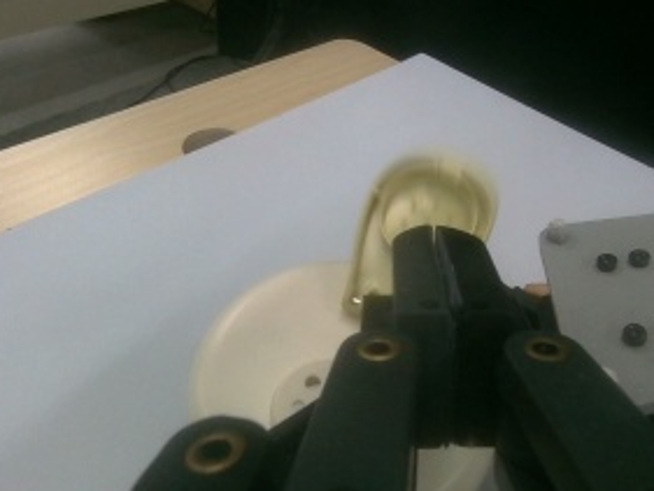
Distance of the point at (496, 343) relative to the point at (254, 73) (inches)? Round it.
about 19 inches
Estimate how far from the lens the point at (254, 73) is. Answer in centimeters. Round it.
about 51 centimeters
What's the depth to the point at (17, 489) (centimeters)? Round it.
about 21 centimeters
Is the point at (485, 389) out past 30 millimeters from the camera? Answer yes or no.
yes
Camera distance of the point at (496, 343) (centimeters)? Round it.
about 8 centimeters
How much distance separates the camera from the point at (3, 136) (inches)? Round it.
about 54 inches
